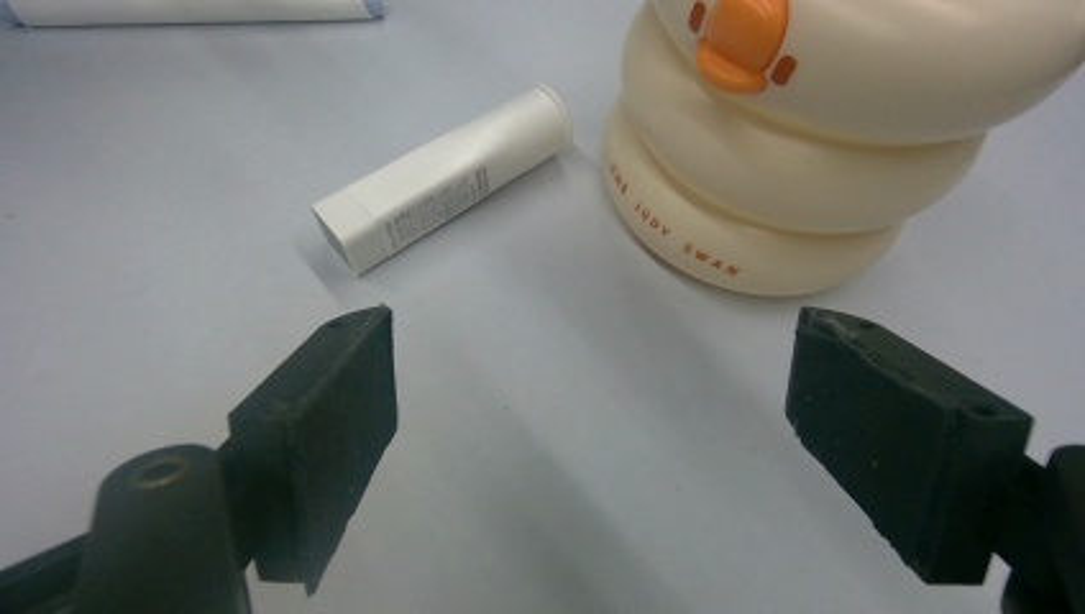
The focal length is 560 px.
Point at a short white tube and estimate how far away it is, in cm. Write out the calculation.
Pixel: (397, 203)
Endpoints: (429, 145), (467, 208)
Span in the image = sqrt((467 - 429)^2 + (208 - 145)^2) = 74 px
Real span: about 2.3 cm
Distance = focal length * real span / span in the image = 560 * 2.3 / 74 = 17.4 cm
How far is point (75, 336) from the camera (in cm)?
15.8
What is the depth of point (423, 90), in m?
0.221
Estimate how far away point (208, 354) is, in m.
0.158
